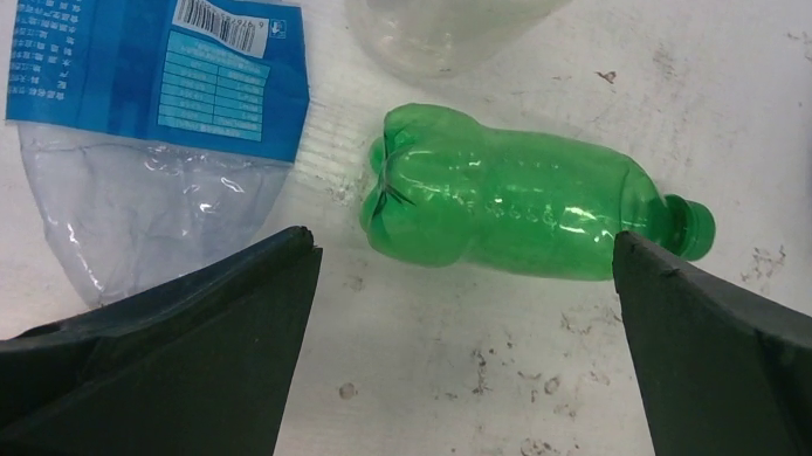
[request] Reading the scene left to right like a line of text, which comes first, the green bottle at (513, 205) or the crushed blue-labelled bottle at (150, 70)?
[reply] the crushed blue-labelled bottle
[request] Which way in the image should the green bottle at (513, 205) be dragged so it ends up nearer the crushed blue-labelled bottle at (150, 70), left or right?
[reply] left
